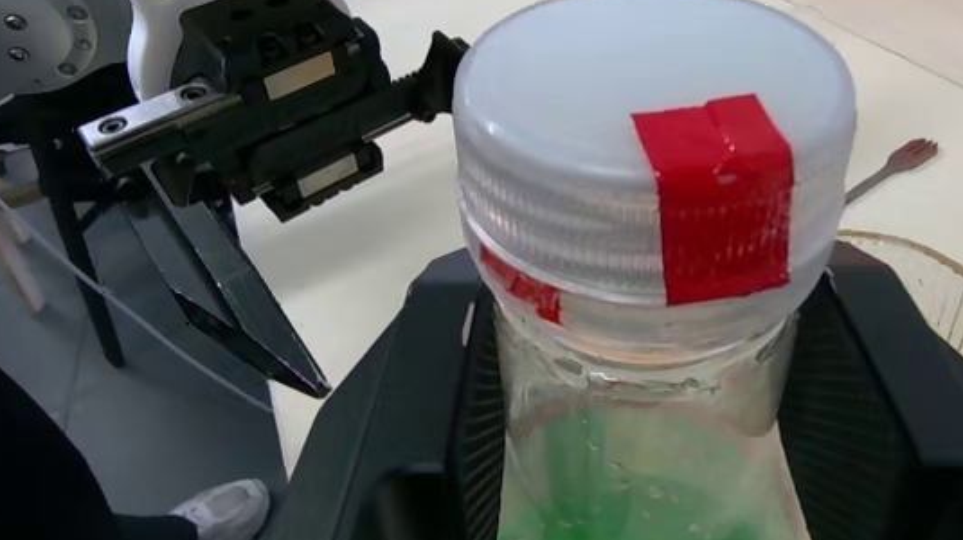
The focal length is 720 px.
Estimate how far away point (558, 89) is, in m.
0.063
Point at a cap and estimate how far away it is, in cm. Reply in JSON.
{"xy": [654, 162], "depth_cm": 5.5}
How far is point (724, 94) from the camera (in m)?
0.063
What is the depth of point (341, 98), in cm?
18.5
